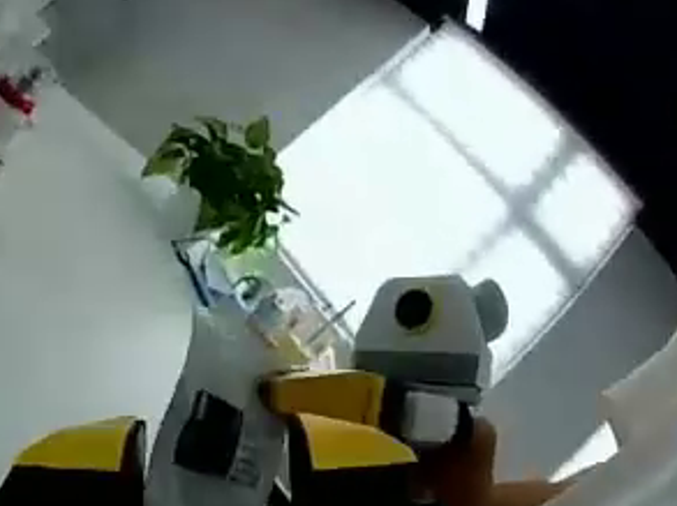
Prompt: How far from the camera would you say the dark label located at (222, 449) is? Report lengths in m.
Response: About 0.142m

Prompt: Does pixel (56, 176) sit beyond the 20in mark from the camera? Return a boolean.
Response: True

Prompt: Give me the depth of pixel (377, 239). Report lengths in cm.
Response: About 265.6cm

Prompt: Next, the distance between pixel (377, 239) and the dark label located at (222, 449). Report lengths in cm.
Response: About 253.0cm

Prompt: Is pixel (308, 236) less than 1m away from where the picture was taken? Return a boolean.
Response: False

